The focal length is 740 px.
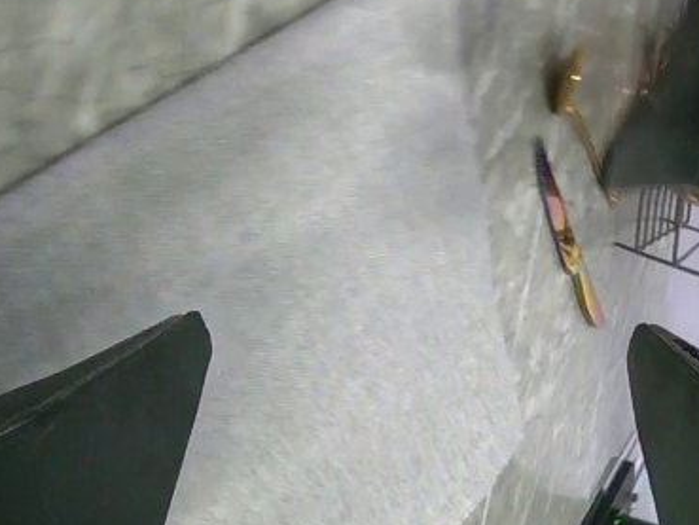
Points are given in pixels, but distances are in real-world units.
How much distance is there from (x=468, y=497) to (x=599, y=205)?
249mm

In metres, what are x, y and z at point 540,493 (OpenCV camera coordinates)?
(0.131, 0.159, 0.499)

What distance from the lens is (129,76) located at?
178mm

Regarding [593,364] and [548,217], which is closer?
[548,217]

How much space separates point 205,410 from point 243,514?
4.2 centimetres

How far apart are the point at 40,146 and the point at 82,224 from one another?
1.9 centimetres

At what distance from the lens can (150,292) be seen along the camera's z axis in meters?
0.190

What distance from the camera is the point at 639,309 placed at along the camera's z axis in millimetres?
685

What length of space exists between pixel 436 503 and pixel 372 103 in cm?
19.0

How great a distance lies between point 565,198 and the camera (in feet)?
1.473

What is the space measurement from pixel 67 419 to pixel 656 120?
164 millimetres

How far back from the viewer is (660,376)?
12.3cm

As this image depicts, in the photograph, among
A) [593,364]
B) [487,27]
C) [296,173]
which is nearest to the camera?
[296,173]

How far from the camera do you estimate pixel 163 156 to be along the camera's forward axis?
0.187 meters

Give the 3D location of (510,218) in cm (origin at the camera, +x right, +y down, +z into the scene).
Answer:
(8.4, -2.3, 38.1)

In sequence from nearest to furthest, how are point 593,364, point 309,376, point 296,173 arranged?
point 296,173 → point 309,376 → point 593,364

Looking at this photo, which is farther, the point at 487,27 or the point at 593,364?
the point at 593,364

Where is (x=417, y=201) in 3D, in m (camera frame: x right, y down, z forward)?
(0.027, -0.024, 0.293)

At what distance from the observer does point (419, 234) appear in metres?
0.298

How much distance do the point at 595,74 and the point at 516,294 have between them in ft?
0.548

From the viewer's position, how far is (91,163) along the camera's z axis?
17.2cm

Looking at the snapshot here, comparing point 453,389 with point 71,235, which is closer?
point 71,235

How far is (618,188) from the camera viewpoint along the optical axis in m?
0.197
